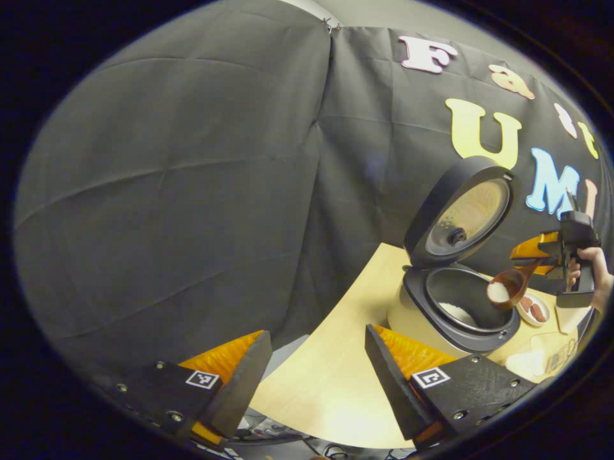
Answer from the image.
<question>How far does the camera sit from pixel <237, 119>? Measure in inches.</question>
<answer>20.4 in.</answer>
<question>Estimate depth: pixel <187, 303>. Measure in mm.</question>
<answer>The camera is 535 mm from pixel <187, 303>.</answer>
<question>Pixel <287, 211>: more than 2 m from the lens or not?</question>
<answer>No</answer>
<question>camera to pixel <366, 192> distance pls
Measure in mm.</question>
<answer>Its depth is about 811 mm.</answer>
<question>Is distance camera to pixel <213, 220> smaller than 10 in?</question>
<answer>No</answer>
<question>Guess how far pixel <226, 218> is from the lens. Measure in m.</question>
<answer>The depth is 0.590 m.</answer>
